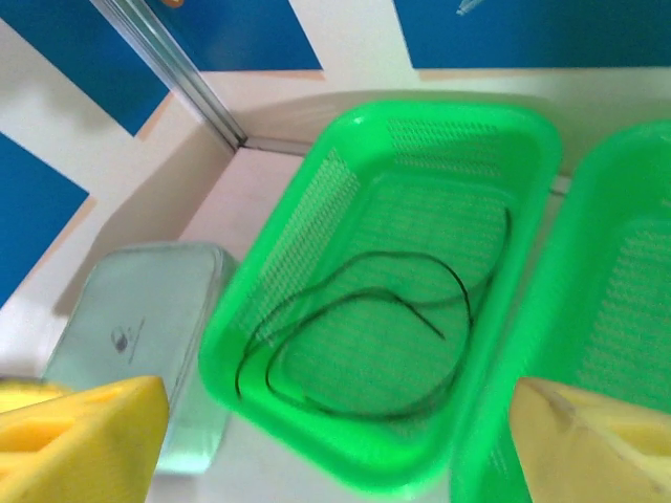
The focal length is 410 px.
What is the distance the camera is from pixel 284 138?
703 millimetres

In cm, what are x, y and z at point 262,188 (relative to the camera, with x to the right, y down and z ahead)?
(-11.1, -10.0, 64.9)

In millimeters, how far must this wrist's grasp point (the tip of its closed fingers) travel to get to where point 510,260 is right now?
275

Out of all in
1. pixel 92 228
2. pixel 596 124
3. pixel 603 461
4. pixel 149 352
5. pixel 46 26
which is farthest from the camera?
pixel 92 228

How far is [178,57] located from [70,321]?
41.4 cm

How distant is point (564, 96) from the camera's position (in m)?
0.386

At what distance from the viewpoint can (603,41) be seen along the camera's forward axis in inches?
12.87

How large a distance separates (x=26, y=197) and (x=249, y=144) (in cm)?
34.7

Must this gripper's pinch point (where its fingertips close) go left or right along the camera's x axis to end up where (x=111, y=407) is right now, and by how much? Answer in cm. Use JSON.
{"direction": "left", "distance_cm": 4.2}

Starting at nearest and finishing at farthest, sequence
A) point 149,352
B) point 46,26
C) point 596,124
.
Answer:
point 596,124 → point 149,352 → point 46,26

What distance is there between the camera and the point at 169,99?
0.660m

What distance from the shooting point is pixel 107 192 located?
0.617 m

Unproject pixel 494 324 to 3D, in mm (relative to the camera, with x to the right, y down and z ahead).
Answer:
(120, 54, 307)

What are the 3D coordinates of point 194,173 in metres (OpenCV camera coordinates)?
(-0.247, -0.139, 0.731)

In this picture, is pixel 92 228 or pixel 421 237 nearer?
pixel 421 237

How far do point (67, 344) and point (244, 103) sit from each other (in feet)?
1.425

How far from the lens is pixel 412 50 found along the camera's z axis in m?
0.423

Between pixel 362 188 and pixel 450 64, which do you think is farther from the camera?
pixel 362 188

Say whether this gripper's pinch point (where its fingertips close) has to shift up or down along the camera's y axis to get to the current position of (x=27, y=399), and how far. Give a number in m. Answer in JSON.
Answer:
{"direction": "down", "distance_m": 0.071}

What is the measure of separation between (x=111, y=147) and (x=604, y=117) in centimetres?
62.6

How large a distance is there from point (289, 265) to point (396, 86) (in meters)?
0.243

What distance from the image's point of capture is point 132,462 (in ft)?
0.266

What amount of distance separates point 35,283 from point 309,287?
393 mm

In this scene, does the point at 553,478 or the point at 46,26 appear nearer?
the point at 553,478

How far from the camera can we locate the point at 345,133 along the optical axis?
50.1 centimetres

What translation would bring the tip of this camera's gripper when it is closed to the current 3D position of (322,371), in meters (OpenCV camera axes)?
(-0.013, 0.097, 0.356)

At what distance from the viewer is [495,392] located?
0.286 m
